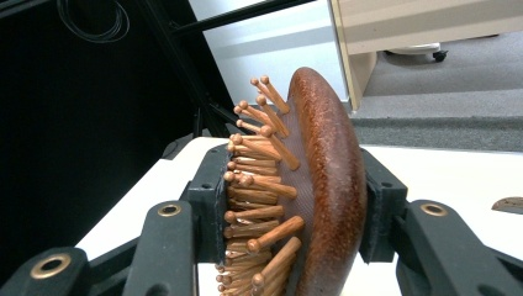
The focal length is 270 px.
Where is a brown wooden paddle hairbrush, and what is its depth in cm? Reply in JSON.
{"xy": [295, 175], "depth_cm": 8.9}
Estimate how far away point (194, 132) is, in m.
1.540
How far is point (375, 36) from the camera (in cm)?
118.0
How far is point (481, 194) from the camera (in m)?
0.285
